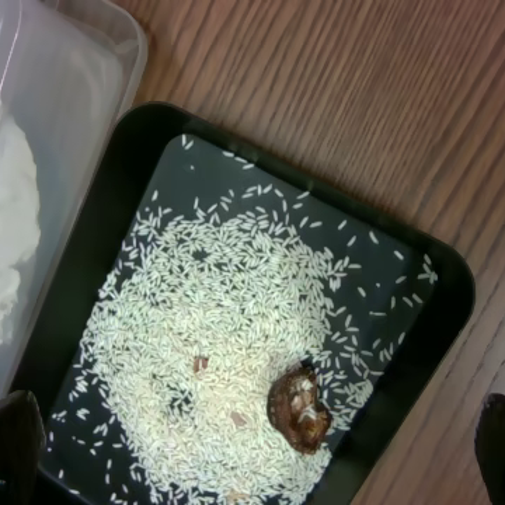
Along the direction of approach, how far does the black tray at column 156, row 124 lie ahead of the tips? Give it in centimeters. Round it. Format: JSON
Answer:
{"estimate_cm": 17}
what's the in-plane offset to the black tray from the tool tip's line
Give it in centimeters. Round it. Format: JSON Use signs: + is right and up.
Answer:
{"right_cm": -5, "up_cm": 3}
